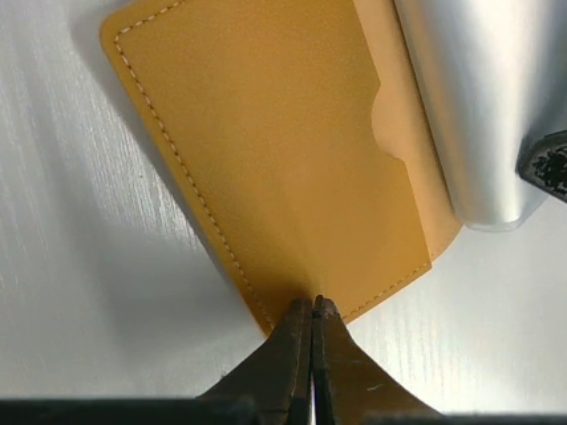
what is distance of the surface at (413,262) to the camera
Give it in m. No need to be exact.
Somewhere near 0.16 metres.
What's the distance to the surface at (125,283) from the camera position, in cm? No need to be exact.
Depth: 12 centimetres.
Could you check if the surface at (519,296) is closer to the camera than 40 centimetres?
Yes
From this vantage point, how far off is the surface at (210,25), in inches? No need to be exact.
5 inches, roughly.
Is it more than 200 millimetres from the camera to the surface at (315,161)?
No
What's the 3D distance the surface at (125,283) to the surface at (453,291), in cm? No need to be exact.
They're about 12 centimetres apart.
